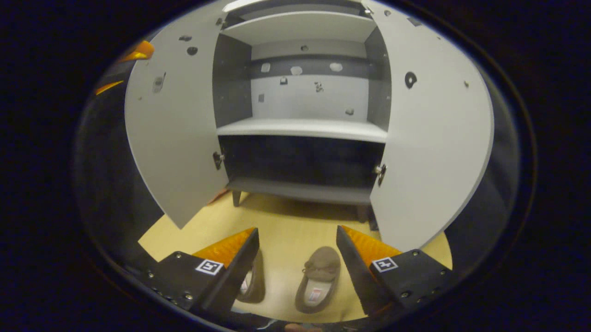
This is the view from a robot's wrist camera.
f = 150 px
What is the depth value of the light wooden floor at (286,221)? Use a full sentence.

The light wooden floor at (286,221) lies at roughly 43.7 cm from the camera.

Identify the one closer to the camera: the spot at (244,252) or the spot at (273,280). Use a full sentence.

Of the spot at (244,252) and the spot at (273,280), the camera is closer to the spot at (244,252).

How far does the shoe cabinet at (302,129) lie from the point of view of this shot? Use a full sentence.

The shoe cabinet at (302,129) lies at roughly 33.0 cm from the camera.

Which of these two is further from the camera: the spot at (306,131), the spot at (263,159)? Use a full sentence.

Of the spot at (306,131) and the spot at (263,159), the more distant from the viewpoint is the spot at (263,159).

Please give distance of the light wooden floor at (286,221) from the shoe cabinet at (302,129). Use a full sentence.

A string stretched from the light wooden floor at (286,221) to the shoe cabinet at (302,129) would measure 31.1 cm.

Say how far the spot at (244,252) is from the spot at (214,132). Use a full sentence.

Between the spot at (244,252) and the spot at (214,132), the distance is 36.5 cm.

What's the as-the-crow-flies distance from the spot at (263,159) to the spot at (273,280)? Use a full sentence.

Between the spot at (263,159) and the spot at (273,280), the distance is 49.5 cm.

